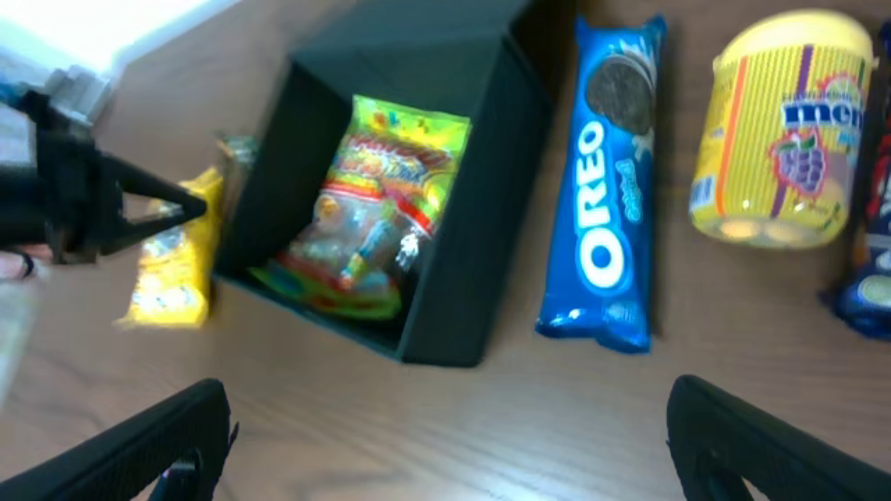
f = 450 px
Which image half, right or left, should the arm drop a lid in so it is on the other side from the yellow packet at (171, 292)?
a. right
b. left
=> a. right
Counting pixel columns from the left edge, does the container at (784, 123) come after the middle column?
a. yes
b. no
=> a. yes
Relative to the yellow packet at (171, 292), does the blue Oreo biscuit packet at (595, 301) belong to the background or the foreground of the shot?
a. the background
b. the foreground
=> b. the foreground
